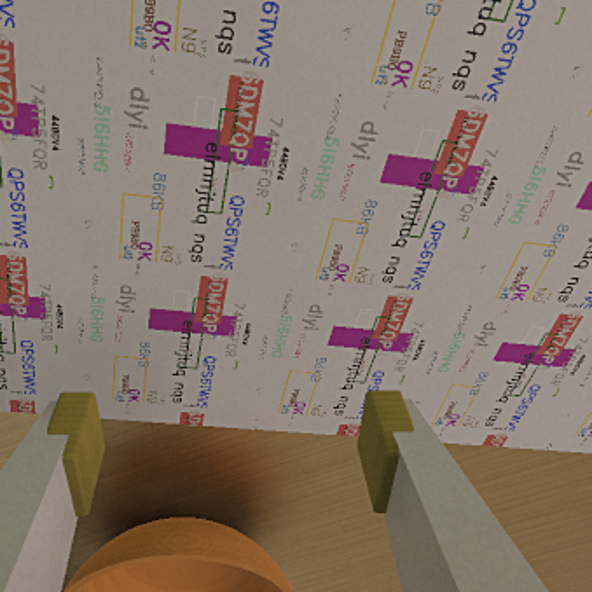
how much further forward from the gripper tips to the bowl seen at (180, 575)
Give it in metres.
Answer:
0.054 metres
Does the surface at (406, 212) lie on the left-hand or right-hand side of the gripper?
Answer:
Right
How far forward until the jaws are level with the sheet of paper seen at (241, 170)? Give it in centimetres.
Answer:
5.4 centimetres
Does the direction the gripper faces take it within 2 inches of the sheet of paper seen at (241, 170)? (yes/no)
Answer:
Yes
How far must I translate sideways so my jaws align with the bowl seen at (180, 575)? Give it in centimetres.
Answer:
Left 2.3 centimetres
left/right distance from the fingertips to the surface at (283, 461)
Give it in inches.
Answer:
Right 0.8 inches
